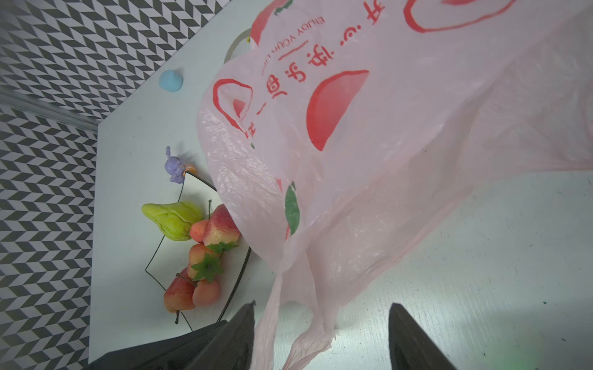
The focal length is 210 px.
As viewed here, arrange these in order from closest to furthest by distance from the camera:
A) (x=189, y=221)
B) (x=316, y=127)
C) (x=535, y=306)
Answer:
1. (x=316, y=127)
2. (x=535, y=306)
3. (x=189, y=221)

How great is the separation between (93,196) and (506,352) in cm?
98.2

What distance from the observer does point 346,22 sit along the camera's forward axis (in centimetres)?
15.5

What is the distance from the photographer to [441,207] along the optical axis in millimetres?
233

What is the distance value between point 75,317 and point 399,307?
34.11 inches

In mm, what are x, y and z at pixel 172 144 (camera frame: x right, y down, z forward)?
(-306, -94, 464)

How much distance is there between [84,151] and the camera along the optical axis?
67.3 centimetres

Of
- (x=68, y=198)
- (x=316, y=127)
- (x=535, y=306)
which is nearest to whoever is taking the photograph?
(x=316, y=127)

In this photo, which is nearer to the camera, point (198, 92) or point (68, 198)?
point (198, 92)

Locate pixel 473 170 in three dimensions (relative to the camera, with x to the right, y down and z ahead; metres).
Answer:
(0.179, -0.019, 0.225)

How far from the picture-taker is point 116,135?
59.1cm

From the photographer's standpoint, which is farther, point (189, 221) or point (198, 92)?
point (198, 92)

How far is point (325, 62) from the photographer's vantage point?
0.158 m

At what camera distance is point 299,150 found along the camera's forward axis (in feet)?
0.517

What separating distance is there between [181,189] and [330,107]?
39.3 centimetres

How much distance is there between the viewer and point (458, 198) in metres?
0.227

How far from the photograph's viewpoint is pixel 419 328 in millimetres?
74

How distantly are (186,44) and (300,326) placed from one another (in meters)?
0.610

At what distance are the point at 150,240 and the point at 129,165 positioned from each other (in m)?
0.219

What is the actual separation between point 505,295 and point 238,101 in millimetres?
318

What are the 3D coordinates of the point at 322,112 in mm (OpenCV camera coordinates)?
(11, -53, 154)

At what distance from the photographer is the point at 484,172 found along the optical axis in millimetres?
220

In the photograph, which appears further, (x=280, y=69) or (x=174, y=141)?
(x=174, y=141)
